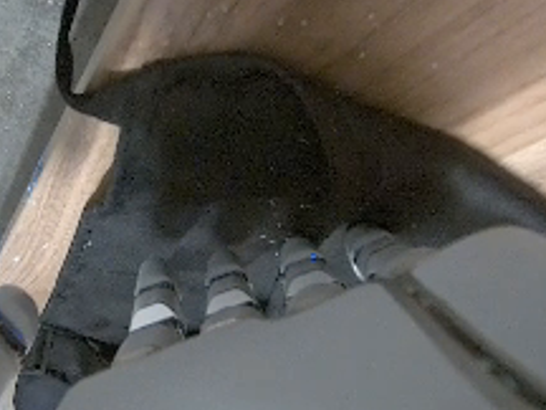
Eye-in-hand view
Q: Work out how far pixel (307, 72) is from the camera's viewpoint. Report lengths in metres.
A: 0.139 metres
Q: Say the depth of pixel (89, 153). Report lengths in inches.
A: 7.4 inches
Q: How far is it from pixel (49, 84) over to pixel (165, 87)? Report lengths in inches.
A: 34.5 inches
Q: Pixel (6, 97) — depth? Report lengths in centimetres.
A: 85.9 centimetres
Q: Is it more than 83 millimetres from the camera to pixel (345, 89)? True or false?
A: True
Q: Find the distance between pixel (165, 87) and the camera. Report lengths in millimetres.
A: 130 millimetres
